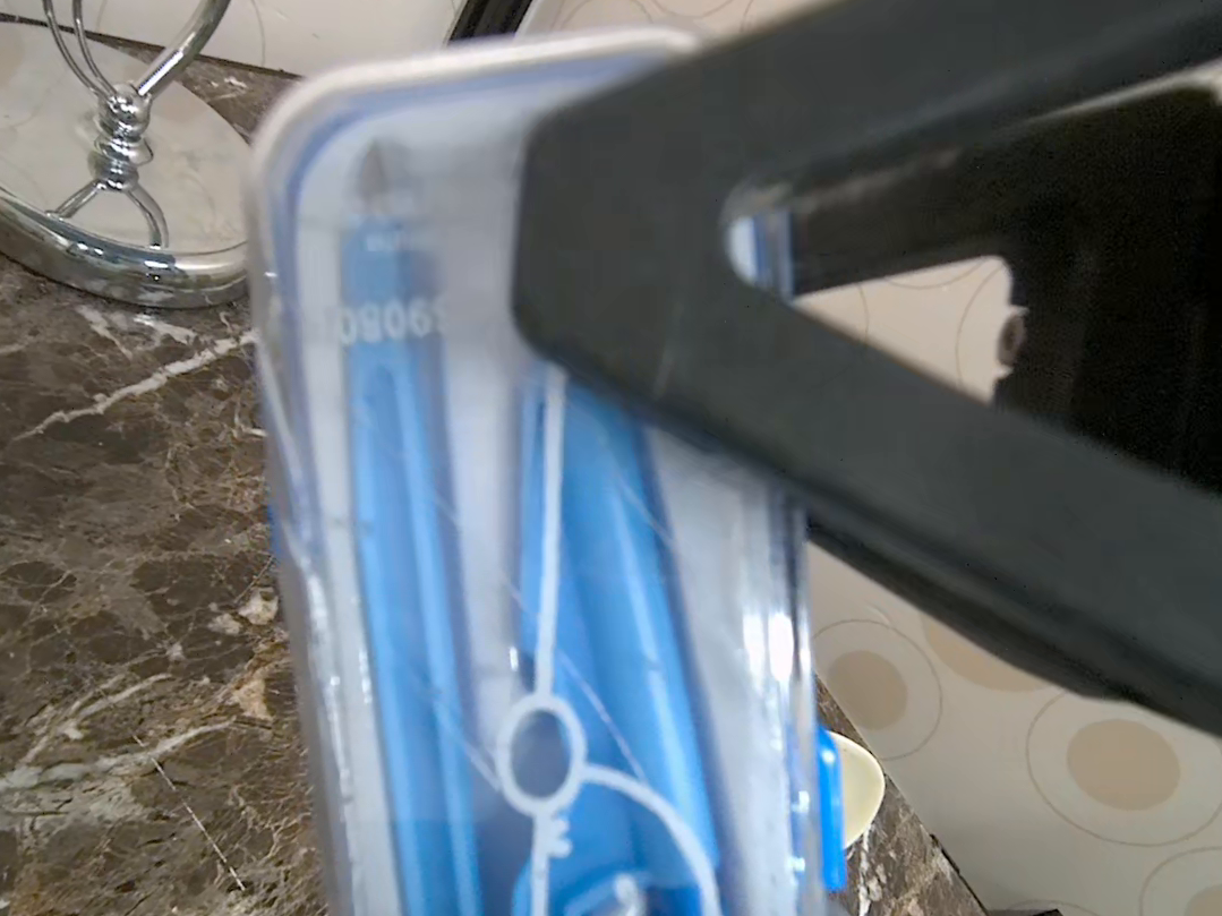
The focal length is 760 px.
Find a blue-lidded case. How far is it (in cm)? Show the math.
Position in the image: (544, 574)
Edge pixels: (300, 684), (806, 625)
Apparent size = sqrt((806 - 300)**2 + (684 - 625)**2) = 509 px
True size ~ 4.4 cm
Distance = focal length * true size / apparent size = 760 * 4.4 / 509 = 6.6 cm
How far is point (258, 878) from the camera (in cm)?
24.3
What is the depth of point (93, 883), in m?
0.218
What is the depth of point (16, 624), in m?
0.239
